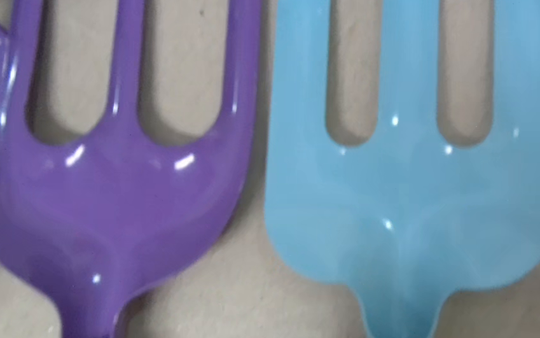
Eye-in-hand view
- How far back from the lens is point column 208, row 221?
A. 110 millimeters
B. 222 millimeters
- A
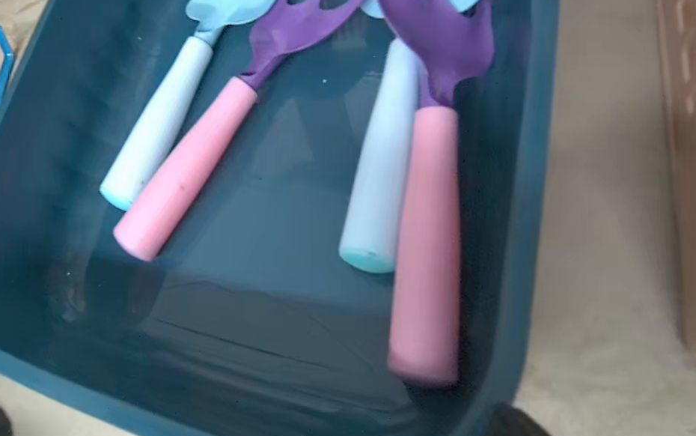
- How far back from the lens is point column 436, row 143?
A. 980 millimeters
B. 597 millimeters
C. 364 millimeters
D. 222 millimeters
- D
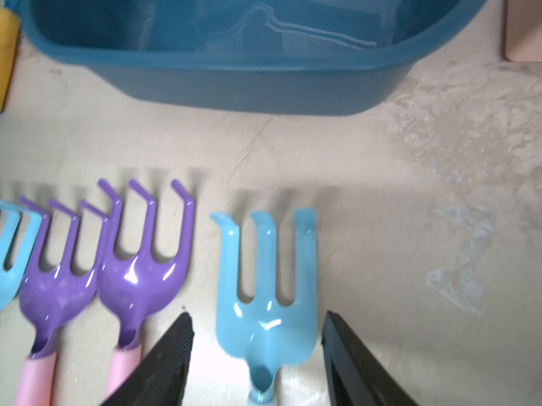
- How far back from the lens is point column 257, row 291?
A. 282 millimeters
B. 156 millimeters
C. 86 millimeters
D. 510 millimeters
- B
